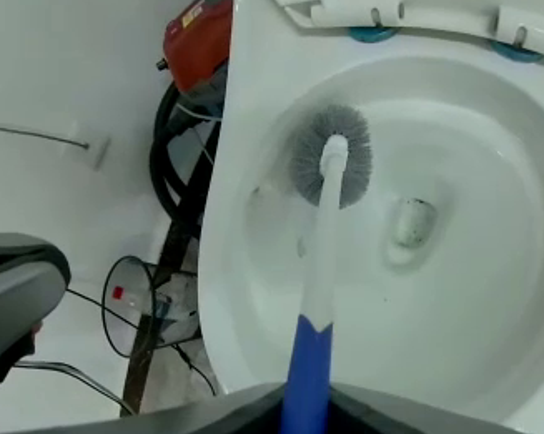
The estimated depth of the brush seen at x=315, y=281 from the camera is 11.5 cm.
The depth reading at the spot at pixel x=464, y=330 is 19.7 cm.
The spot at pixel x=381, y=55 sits 22.3 cm from the camera.
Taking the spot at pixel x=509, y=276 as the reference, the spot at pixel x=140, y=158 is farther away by 49.8 cm.
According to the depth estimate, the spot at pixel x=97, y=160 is 58.8 cm from the camera.
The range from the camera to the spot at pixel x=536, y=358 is 10.8 cm.
